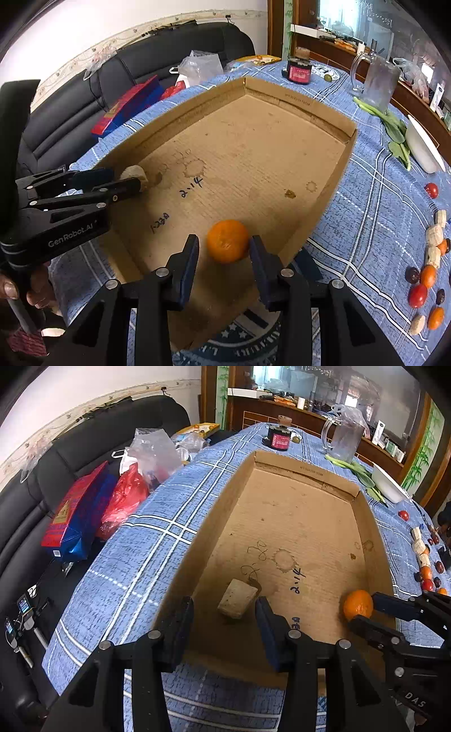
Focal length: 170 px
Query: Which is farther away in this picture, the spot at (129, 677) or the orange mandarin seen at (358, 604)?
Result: orange mandarin seen at (358, 604)
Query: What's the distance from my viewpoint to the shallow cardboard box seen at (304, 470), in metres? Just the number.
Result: 0.246
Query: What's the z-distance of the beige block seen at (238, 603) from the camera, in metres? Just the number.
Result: 0.121
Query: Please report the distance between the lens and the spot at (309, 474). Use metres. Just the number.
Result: 0.247
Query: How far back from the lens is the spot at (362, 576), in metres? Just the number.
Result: 0.163
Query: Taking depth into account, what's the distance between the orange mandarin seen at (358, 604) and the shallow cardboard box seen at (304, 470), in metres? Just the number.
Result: 0.228
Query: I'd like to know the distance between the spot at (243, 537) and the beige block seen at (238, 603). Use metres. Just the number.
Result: 0.084
